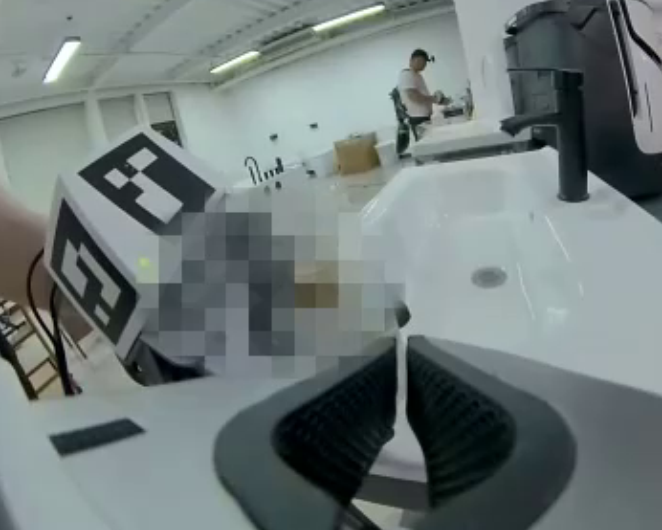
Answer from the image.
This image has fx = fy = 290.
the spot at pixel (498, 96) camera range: 53.2 inches
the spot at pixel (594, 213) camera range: 10.2 inches
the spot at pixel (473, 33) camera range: 48.8 inches
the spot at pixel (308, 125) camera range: 194.7 inches
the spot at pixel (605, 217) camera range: 9.5 inches
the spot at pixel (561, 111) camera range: 10.0 inches
